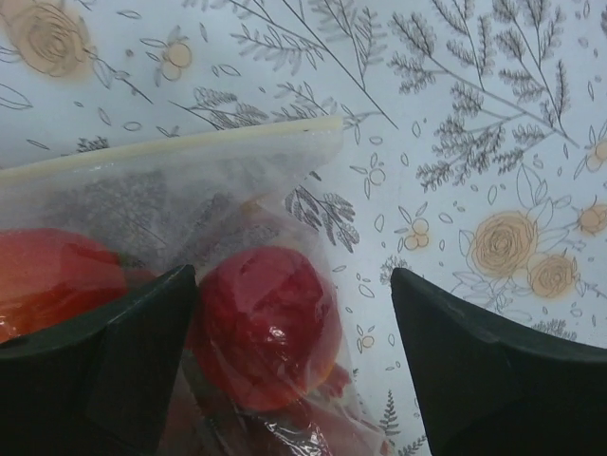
**Is the gripper to the left of the food at (60, 275) in the image?**
No.

**In the photo, does the bag at (98, 222) appear to the left of the hand?**
Yes.

**What's the sideways correction so the jaws line up with the red round fruit at (266, 337) in millimeters? No need to be exact. Write numbers in words.**
Nine millimetres to the left.

**Suppose you drive the end effector forward by 15 millimetres. Would you still come up short of the bag at (98, 222)?**
Yes.

